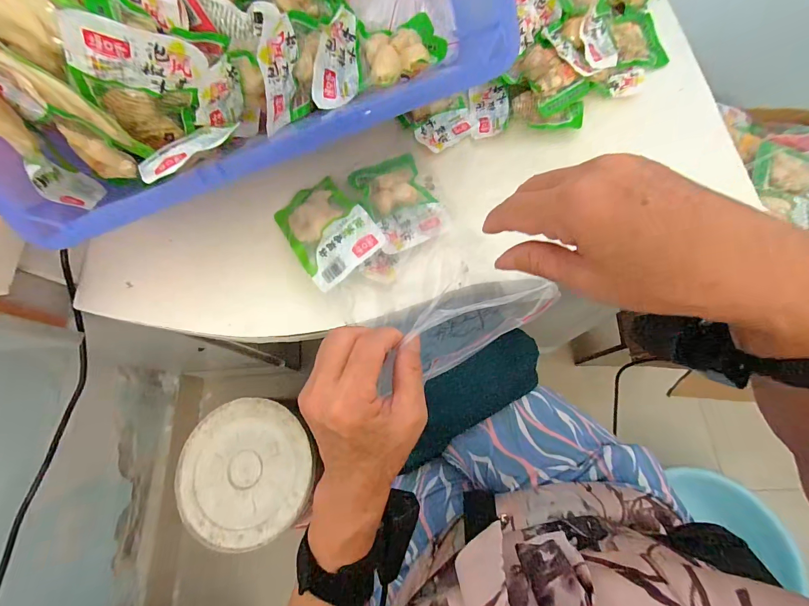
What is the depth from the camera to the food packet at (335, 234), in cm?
36.1
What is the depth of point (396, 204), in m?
0.370
